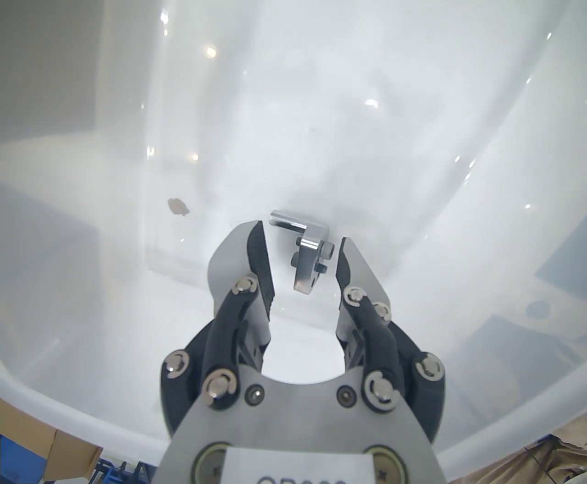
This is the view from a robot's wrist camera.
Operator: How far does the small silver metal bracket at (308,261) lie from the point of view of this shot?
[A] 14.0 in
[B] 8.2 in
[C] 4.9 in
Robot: C
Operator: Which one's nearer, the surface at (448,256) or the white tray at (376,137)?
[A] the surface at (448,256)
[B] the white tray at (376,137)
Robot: B
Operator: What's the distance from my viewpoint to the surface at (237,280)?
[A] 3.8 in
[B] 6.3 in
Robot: A
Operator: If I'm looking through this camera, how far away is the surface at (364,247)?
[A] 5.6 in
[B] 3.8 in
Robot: A
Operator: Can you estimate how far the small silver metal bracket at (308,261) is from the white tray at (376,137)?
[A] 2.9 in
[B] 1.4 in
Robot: A
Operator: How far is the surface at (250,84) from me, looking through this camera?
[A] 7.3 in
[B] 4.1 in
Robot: B
